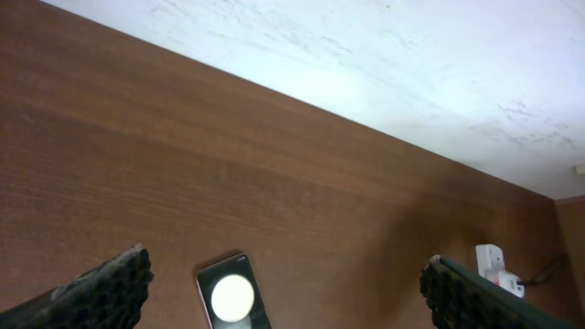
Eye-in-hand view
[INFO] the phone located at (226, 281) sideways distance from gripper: left 9 cm
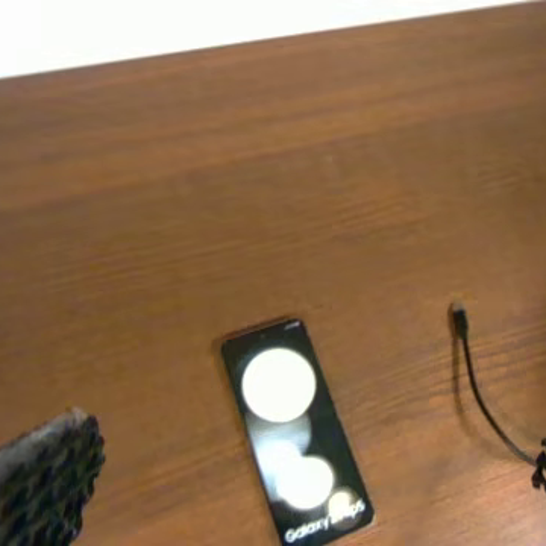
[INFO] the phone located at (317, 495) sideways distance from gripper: left 1 cm
